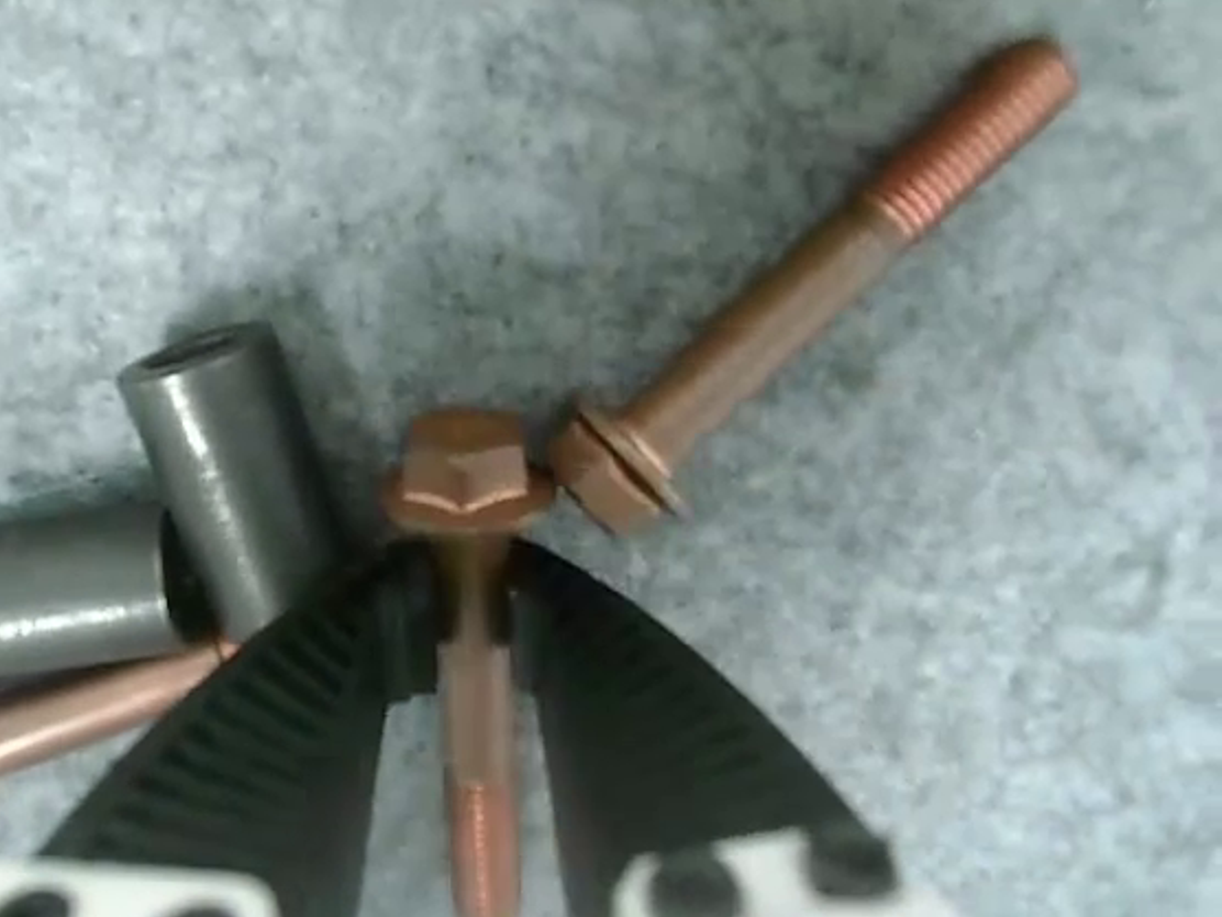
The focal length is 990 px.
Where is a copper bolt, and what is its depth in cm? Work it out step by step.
Pixel: (614, 458)
Edges: (578, 499), (1076, 78)
Span in pixels = sqrt((1076 - 578)^2 + (499 - 78)^2) = 652 px
True span ≈ 7.5 cm
Distance from the camera = focal length * true span / span in pixels = 990 * 7.5 / 652 = 11.4 cm
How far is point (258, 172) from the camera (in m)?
0.114
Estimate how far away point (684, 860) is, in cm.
7.7
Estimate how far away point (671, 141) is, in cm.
11.8
